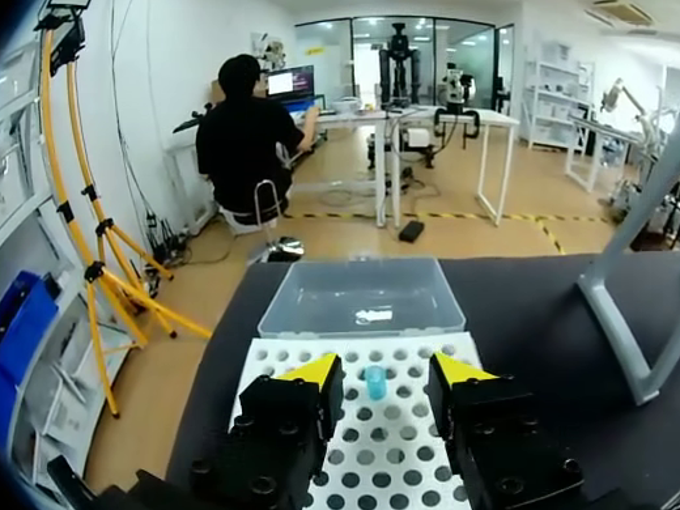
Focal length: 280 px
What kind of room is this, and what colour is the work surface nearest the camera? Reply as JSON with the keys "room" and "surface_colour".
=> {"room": "robotics lab", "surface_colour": "black"}
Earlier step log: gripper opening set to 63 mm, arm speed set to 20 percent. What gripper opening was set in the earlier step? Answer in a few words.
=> 63 mm
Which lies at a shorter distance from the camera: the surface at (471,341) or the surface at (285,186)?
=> surface at (471,341)
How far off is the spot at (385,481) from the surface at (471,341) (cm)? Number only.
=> 9.0
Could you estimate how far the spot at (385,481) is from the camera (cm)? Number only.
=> 9.0
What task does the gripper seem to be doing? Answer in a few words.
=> Handling a small blue item in a rack
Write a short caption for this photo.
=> Robot gripper at work in a lab
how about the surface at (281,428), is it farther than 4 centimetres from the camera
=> yep
